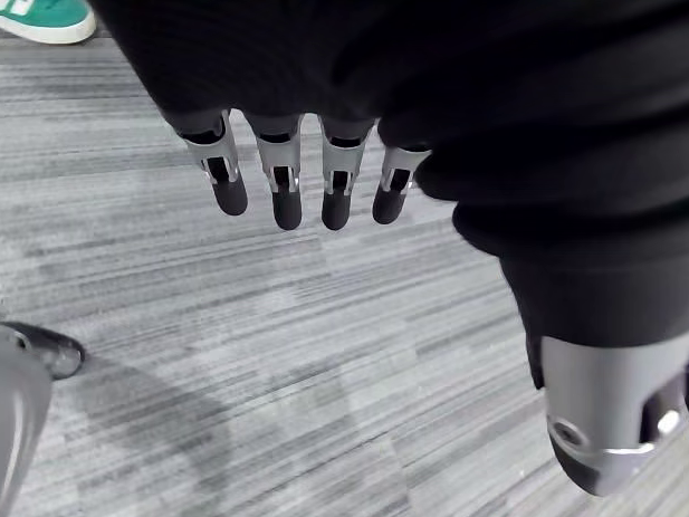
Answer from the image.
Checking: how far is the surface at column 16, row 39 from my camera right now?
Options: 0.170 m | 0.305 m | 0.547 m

0.547 m

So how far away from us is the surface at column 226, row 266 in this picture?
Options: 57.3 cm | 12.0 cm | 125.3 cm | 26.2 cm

57.3 cm

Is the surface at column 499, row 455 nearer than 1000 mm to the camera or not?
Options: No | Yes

Yes

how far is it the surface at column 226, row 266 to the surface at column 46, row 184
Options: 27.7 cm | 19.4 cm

27.7 cm

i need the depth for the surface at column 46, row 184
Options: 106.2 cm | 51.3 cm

51.3 cm

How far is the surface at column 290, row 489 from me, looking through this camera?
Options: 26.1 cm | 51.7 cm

51.7 cm

